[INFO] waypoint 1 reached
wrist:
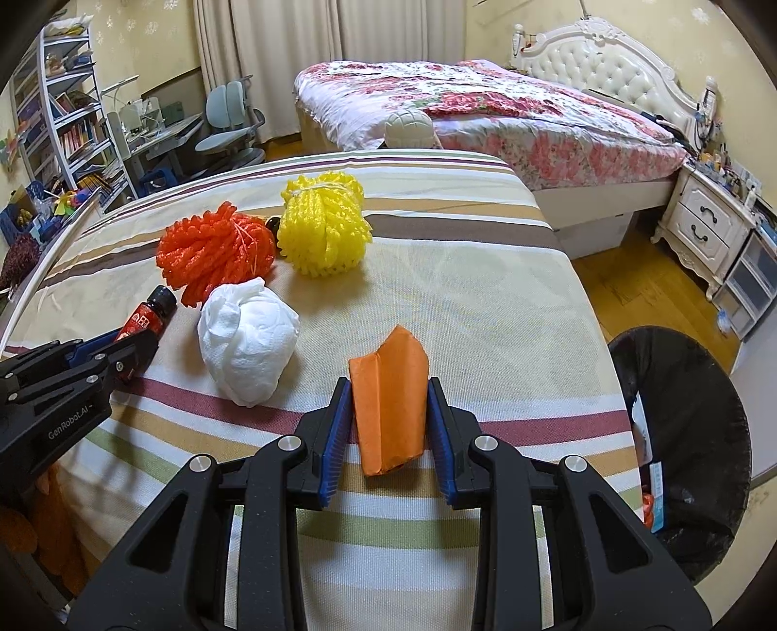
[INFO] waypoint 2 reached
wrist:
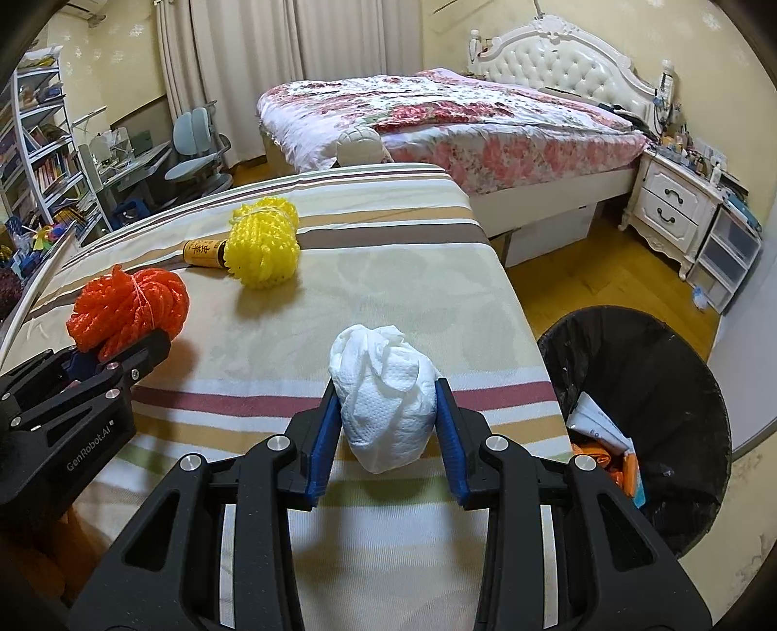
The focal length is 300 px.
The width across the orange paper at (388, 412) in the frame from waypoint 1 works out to 27 mm.
